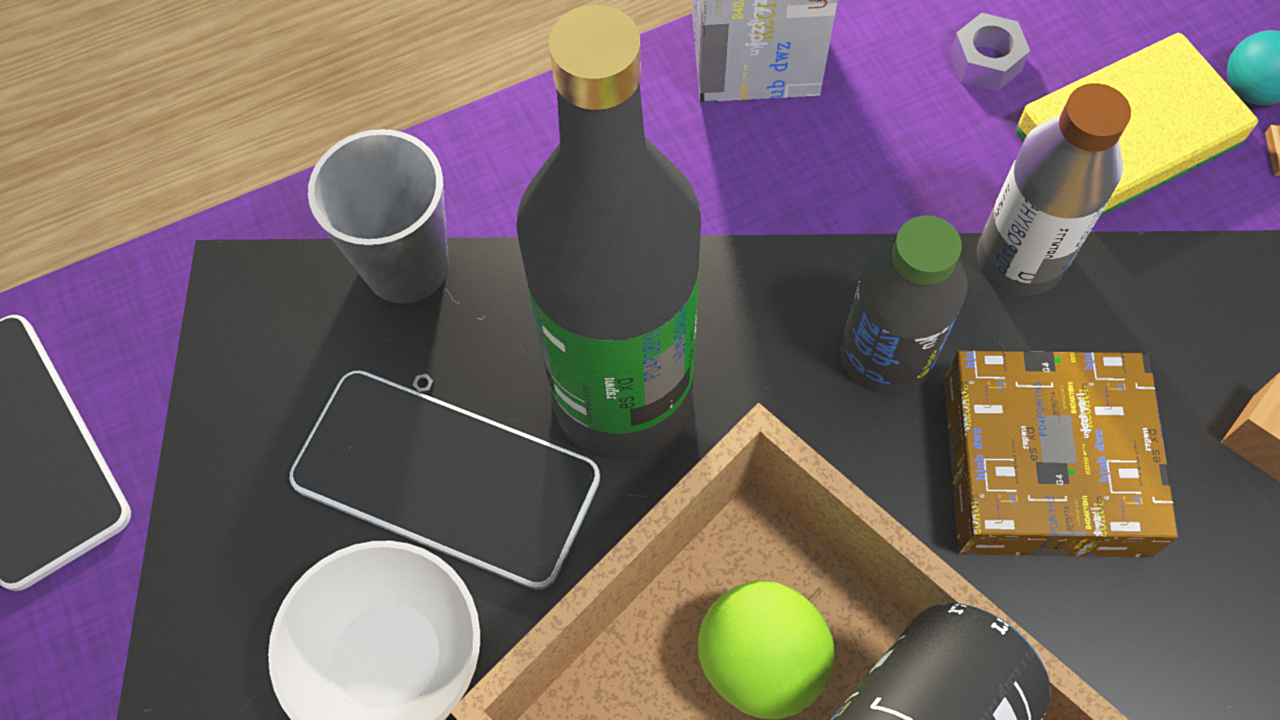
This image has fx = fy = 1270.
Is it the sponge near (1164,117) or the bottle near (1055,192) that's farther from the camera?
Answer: sponge
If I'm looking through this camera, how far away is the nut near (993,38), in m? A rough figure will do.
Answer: 0.77
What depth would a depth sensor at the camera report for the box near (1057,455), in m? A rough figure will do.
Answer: 0.63
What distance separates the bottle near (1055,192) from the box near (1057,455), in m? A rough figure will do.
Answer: 0.13
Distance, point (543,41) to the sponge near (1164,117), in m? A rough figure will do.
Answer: 1.11
